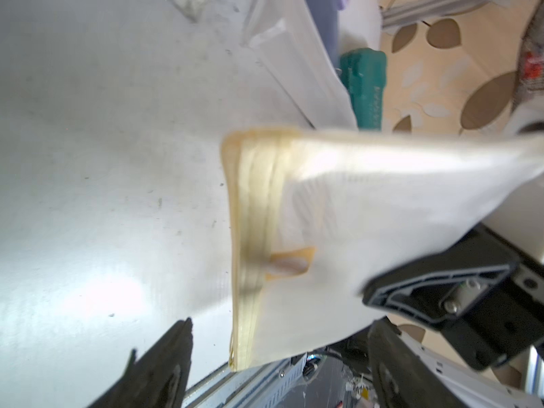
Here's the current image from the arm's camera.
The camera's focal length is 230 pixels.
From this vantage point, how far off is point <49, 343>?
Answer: Approximately 15.2 cm.
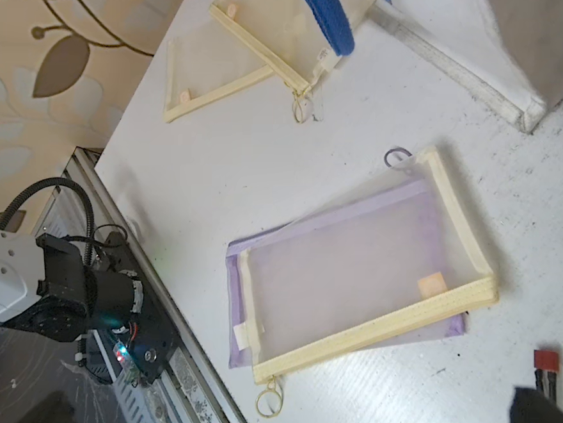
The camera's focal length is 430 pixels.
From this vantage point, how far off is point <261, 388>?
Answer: Approximately 42.3 cm.
